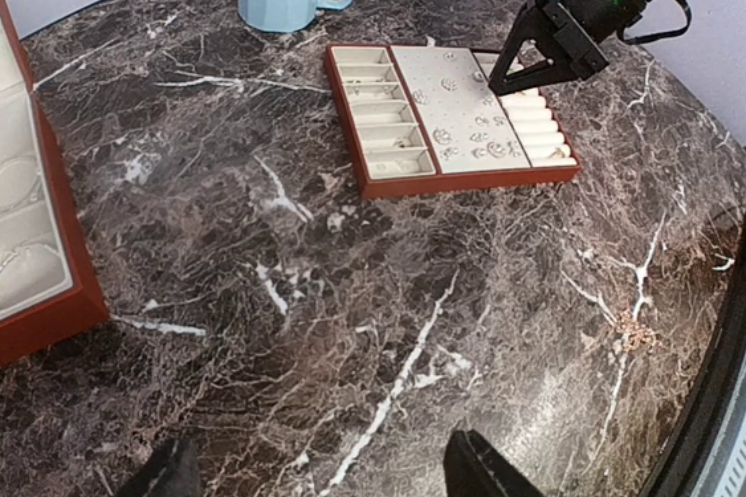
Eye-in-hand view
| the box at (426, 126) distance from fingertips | 31.1 centimeters |
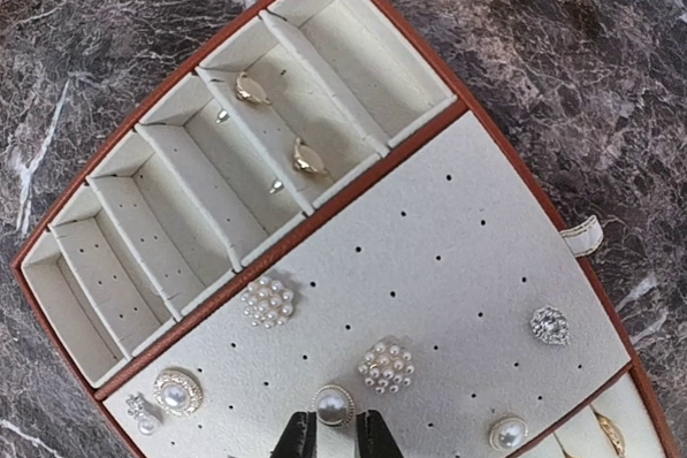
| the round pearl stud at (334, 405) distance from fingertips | 0.6 centimeters |
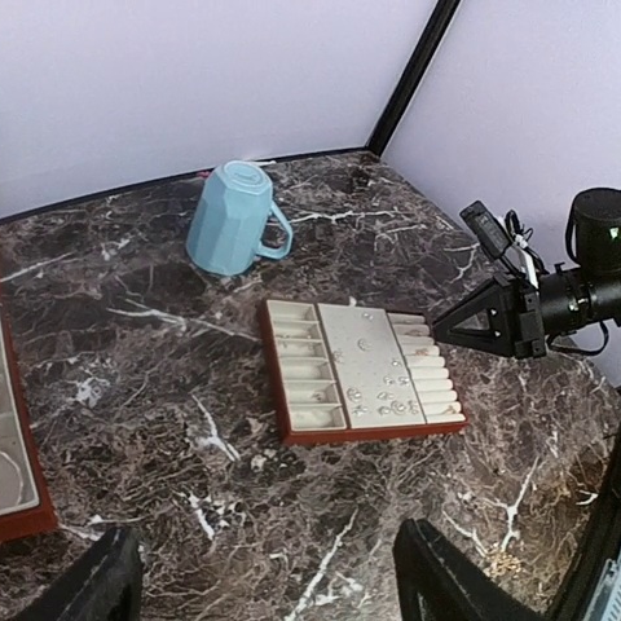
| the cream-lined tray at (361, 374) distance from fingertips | 35.5 centimeters |
